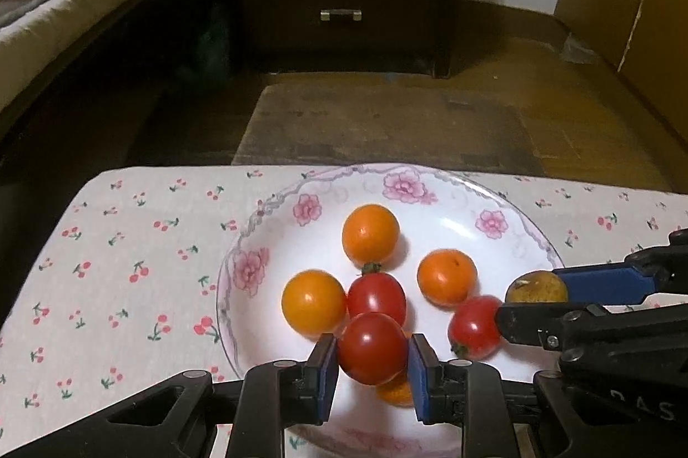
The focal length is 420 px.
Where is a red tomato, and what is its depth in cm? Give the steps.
Position in the image: (371, 350)
Edges: (344, 371), (399, 326)
Apparent span = sqrt((399 - 344)^2 + (371 - 326)^2) = 71 px
Real span: about 2.6 cm
Distance = focal length * real span / apparent span = 420 * 2.6 / 71 = 15.4 cm
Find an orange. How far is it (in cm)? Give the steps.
Position in the image: (371, 230)
Edges: (364, 205), (376, 262)
Apparent span = sqrt((376 - 364)^2 + (262 - 205)^2) = 58 px
Real span: about 3.3 cm
Distance = focal length * real span / apparent span = 420 * 3.3 / 58 = 23.9 cm
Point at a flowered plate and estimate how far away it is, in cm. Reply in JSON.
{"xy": [294, 230], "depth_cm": 24.2}
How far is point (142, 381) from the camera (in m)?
0.188
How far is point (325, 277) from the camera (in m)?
0.201
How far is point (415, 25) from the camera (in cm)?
86.1
